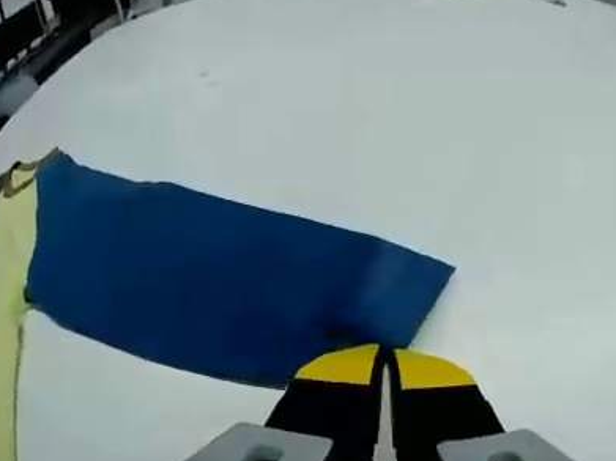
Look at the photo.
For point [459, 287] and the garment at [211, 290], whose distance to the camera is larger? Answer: The garment at [211, 290]
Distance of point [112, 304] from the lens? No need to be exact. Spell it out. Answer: Eighteen centimetres
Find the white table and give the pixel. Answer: [487, 117]
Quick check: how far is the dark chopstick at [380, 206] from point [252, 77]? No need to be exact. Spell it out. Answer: Dark chopstick not found
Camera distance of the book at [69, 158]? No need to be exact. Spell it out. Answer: Not found
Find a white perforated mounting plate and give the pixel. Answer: Not visible
